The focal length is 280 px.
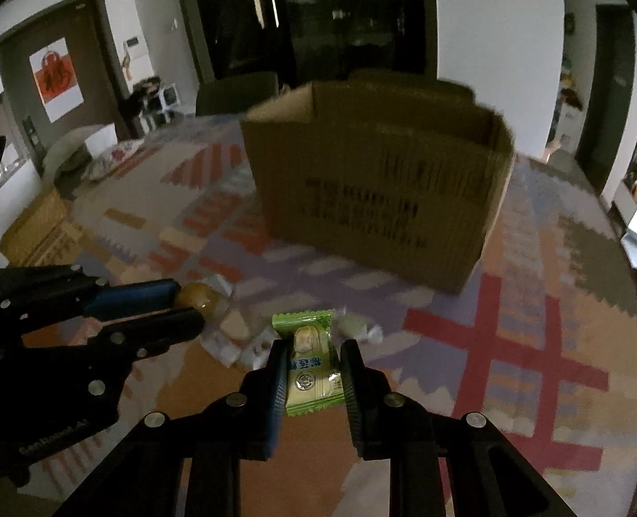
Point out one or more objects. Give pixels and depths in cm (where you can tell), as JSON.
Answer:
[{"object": "smaller carton", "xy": [41, 230]}, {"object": "ball", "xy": [196, 298], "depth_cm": 13.3}, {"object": "green snack packet", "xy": [310, 363], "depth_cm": 10.8}, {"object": "open cardboard box", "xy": [382, 188], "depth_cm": 20.7}, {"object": "pale green wrapped candy", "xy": [357, 325], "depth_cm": 23.3}]

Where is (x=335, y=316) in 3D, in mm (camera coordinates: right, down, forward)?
(15, 52, 245)

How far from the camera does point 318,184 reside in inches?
9.35

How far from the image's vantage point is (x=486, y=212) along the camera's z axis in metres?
0.17

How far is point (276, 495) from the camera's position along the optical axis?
0.479ft

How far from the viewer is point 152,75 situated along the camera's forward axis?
5.277 ft

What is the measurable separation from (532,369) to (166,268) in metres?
0.43

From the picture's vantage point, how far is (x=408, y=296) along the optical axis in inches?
10.09

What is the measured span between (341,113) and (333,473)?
37.8cm

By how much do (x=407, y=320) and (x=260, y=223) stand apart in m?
0.22

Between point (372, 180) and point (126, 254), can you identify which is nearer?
point (372, 180)

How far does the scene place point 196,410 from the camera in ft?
0.65

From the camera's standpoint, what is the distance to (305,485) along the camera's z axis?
15.2cm

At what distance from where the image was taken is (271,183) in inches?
10.47

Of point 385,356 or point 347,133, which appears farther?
point 385,356

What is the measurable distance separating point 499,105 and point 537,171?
85.6cm

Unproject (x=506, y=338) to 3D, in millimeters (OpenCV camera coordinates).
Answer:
(179, 73, 210)

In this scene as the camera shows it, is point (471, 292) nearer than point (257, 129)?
No
